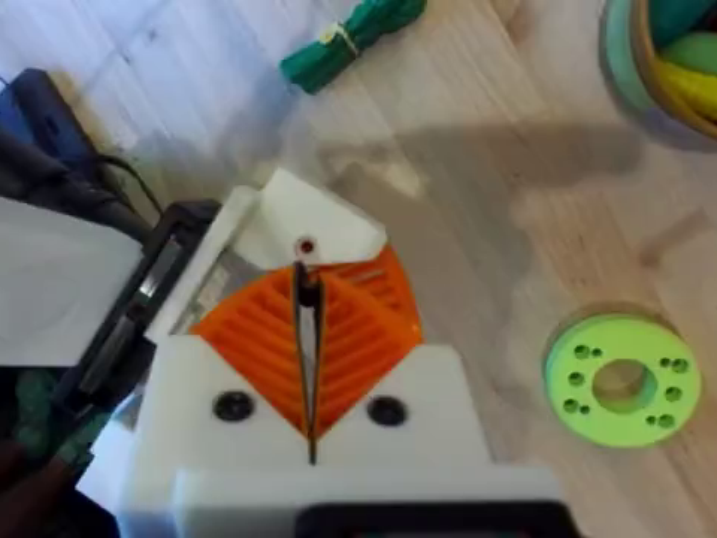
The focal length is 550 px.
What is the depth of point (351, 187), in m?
0.383
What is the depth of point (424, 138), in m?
0.365
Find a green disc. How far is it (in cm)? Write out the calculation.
Pixel: (632, 419)
Endpoints: (622, 314), (622, 446)
Size in the image = 446 - 314 = 132 px
True size: about 8.9 cm
Distance = focal length * true size / size in the image = 550 * 8.9 / 132 = 37.1 cm
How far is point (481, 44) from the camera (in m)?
0.346
